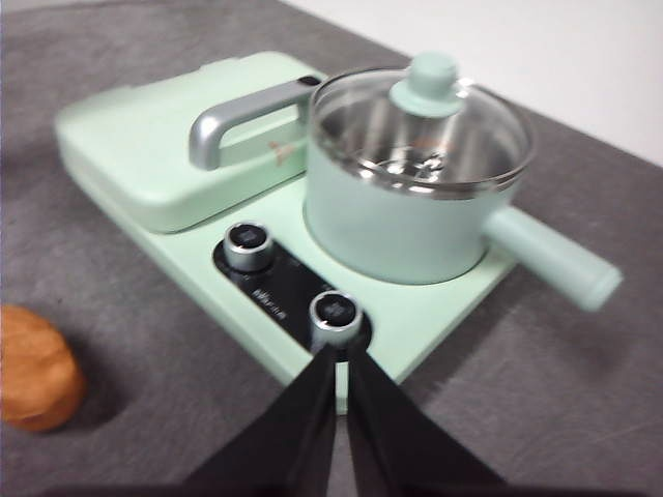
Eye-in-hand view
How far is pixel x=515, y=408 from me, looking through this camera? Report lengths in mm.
Pixel x=515, y=408 is at a depth of 338 millimetres.
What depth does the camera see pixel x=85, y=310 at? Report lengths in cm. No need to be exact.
From where the picture was taken, pixel x=85, y=310 is about 36 centimetres away.
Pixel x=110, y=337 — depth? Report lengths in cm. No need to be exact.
In this image, the depth of pixel x=110, y=337 is roughly 34 centimetres.
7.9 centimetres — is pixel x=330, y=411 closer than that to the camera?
no
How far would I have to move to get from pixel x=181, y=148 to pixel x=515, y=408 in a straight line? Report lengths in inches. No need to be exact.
Measured in 3D, the distance from pixel x=181, y=148 to pixel x=515, y=408 is 12 inches.
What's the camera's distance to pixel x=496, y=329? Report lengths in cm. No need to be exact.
Pixel x=496, y=329 lies at roughly 39 centimetres from the camera.
